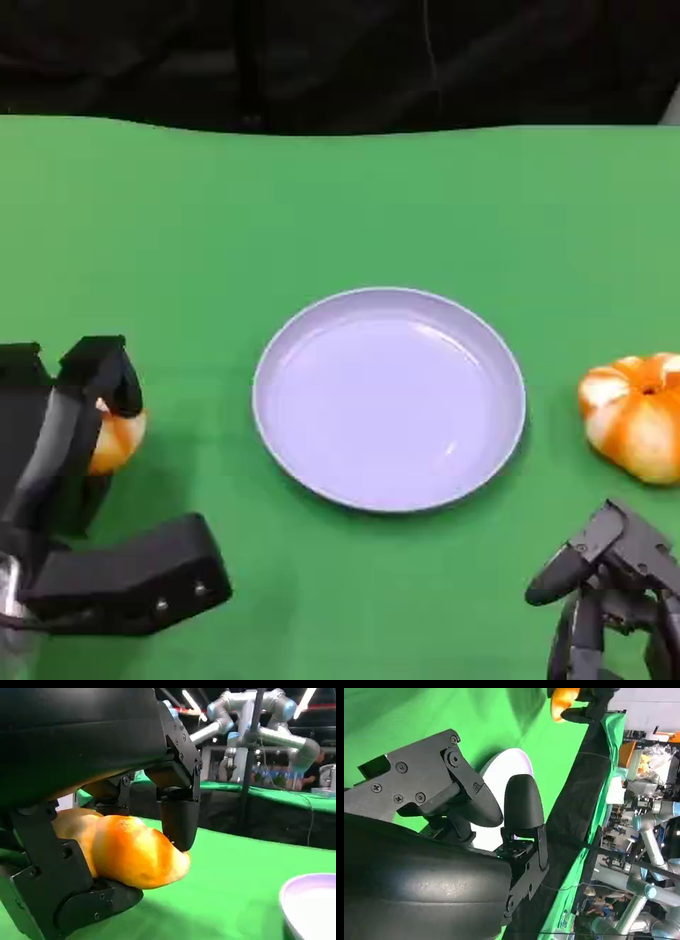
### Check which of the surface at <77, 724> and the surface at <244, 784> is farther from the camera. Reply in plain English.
Checking the surface at <77, 724> against the surface at <244, 784>, the farther from the camera turns out to be the surface at <244, 784>.

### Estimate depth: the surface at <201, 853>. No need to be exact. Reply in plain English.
In camera coordinates, the surface at <201, 853> has a depth of 13 in.

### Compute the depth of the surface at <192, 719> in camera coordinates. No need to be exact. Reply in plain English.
Relative to the camera, the surface at <192, 719> sits at a depth of 163 in.

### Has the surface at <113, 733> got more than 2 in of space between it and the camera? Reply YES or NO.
YES.

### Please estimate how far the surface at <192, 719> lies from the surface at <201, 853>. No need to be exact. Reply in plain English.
The actual distance between the surface at <192, 719> and the surface at <201, 853> is close to 169 in.

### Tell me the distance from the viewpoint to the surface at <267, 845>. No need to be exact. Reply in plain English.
The image puts the surface at <267, 845> at a depth of 17 in.

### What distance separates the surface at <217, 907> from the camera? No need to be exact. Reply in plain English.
The camera sees the surface at <217, 907> at a depth of 8 in.

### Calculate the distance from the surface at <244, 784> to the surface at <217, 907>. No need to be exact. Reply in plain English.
The Euclidean distance from the surface at <244, 784> to the surface at <217, 907> measures 26 in.

